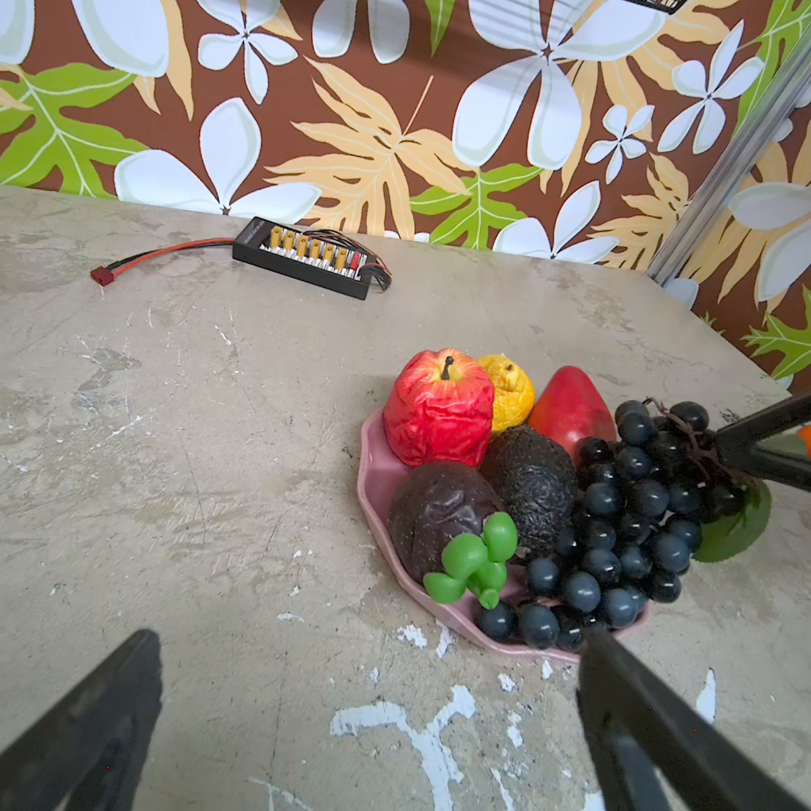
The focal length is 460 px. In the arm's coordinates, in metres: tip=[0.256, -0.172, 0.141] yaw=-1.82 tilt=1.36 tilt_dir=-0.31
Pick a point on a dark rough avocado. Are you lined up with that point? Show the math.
Dark rough avocado: at (528, 468)
Where the gripper would land if it went straight down: (280, 810)
Offset right in the image ≈ 0.111 m
Offset up in the image ≈ 0.133 m
Image right, in the arm's axes = (cos(yaw), sin(yaw)) = (cos(-1.82), sin(-1.82)) = (-0.247, -0.969)
Image up, in the arm's axes = (-sin(yaw), cos(yaw)) = (0.969, -0.247)
Move = offset right × image right + offset up × image up = 0.111 × (-0.247, -0.969) + 0.133 × (0.969, -0.247) = (0.101, -0.140) m
Goal = tip + move = (0.256, -0.172) + (0.101, -0.140) = (0.357, -0.312) m
Length of the move = √(0.101² + (-0.140)²) = 0.173 m
Lined up (within 0.02 m)? 0.173 ≥ 0.02, so no
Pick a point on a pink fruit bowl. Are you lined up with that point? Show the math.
Pink fruit bowl: at (384, 471)
Where the gripper would land if it went straight down: (280, 810)
Offset right in the image ≈ 0.041 m
Offset up in the image ≈ 0.156 m
Image right, in the arm's axes = (cos(yaw), sin(yaw)) = (cos(-1.82), sin(-1.82)) = (-0.247, -0.969)
Image up, in the arm's axes = (-sin(yaw), cos(yaw)) = (0.969, -0.247)
Move = offset right × image right + offset up × image up = 0.041 × (-0.247, -0.969) + 0.156 × (0.969, -0.247) = (0.141, -0.078) m
Goal = tip + move = (0.256, -0.172) + (0.141, -0.078) = (0.397, -0.250) m
Length of the move = √(0.141² + (-0.078)²) = 0.161 m
Lined up (within 0.02 m)? 0.161 ≥ 0.02, so no
